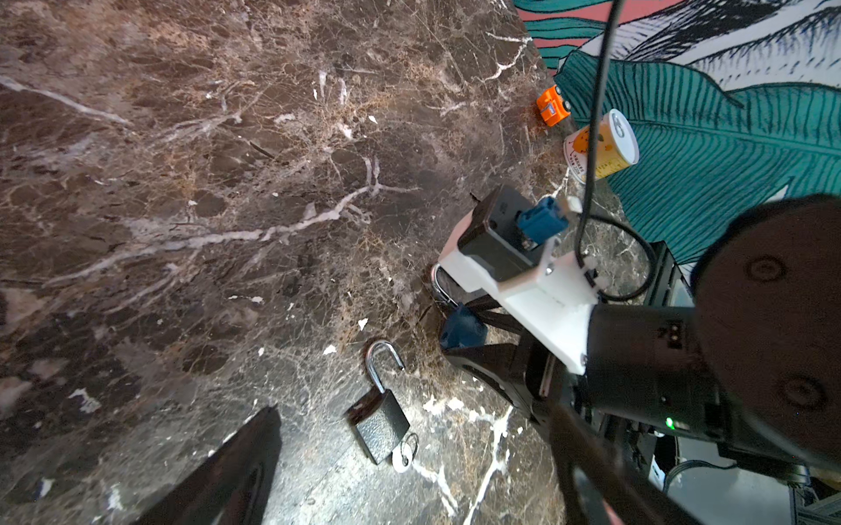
Prompt: Hooking the orange toy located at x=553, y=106 and towing it leftward across the picture would take it which way, toward the centre or away from the centre? Answer in JSON.
Response: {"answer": "toward the centre"}

Prompt: In a horizontally mirrored copy of this shot, the dark padlock sits on which side of the orange toy, left or right? Answer in JSON.
Response: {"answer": "right"}

Prompt: To bring the camera into contact with one of the dark padlock or the orange toy, which needs more travel? Answer in JSON.
Response: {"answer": "the orange toy"}

Prompt: If paint floods the photo upward from the bottom, does the orange toy stay clear of it longer than the dark padlock? Answer in JSON.
Response: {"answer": "yes"}

